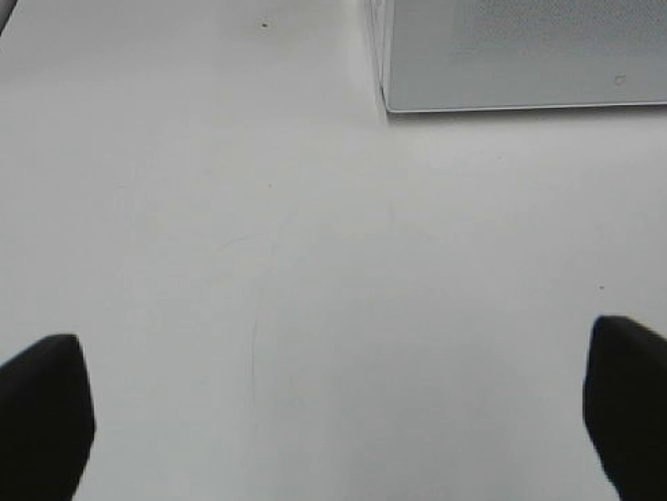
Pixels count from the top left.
(1) Compute the depth of the spot at (454, 343) in camera coordinates.
A) 62.1 centimeters
B) 141.9 centimeters
C) 41.0 centimeters
D) 93.9 centimeters
Solution: C) 41.0 centimeters
(2) Estimate how far the spot at (206, 62) lies from the spot at (67, 217) in the physical scene.
A) 20.1 centimeters
B) 10.3 centimeters
C) 39.0 centimeters
Solution: A) 20.1 centimeters
(3) Find which of the spot at (622, 473) and the spot at (439, 184) lies farther from the camera.
A) the spot at (622, 473)
B) the spot at (439, 184)
Solution: B) the spot at (439, 184)
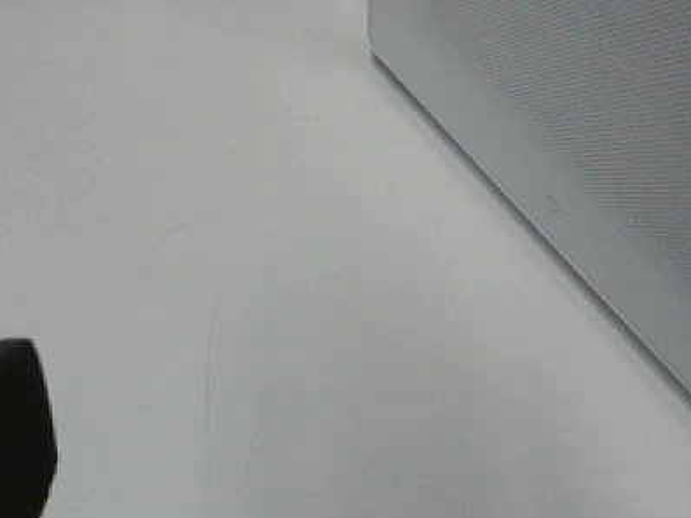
(4) Compute the depth of the spot at (248, 510) in camera coordinates.
A) 37.3 centimeters
B) 75.0 centimeters
Solution: A) 37.3 centimeters
(5) Estimate how far the spot at (669, 264) lies from the spot at (102, 164) in the physical scene.
A) 20.5 centimeters
B) 31.1 centimeters
Solution: B) 31.1 centimeters
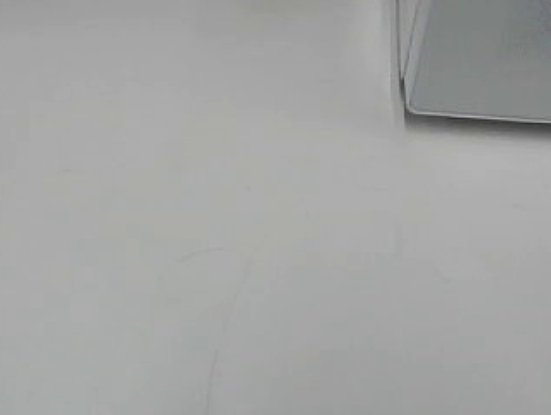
(6) Compute the depth of the spot at (536, 97) in camera coordinates.
A) 25.9 centimeters
B) 51.9 centimeters
Solution: B) 51.9 centimeters
(7) Estimate how far the spot at (403, 45) lies from the spot at (536, 97) in the physical scene.
A) 1.1 centimeters
B) 8.9 centimeters
C) 4.4 centimeters
D) 2.2 centimeters
Solution: B) 8.9 centimeters
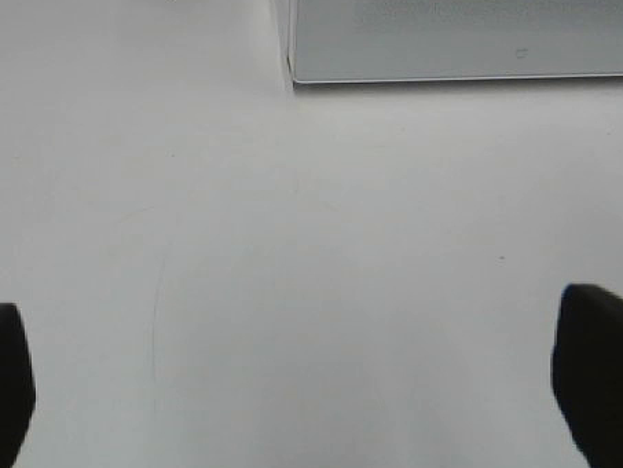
(8) Compute the depth of the spot at (239, 285) in camera coordinates.
A) 20.6 centimeters
B) 9.9 centimeters
C) 42.9 centimeters
D) 4.8 centimeters
Solution: C) 42.9 centimeters
(9) Estimate how far the spot at (204, 128) lies from the spot at (239, 285) in the physical scene.
A) 14.7 centimeters
B) 21.3 centimeters
Solution: A) 14.7 centimeters
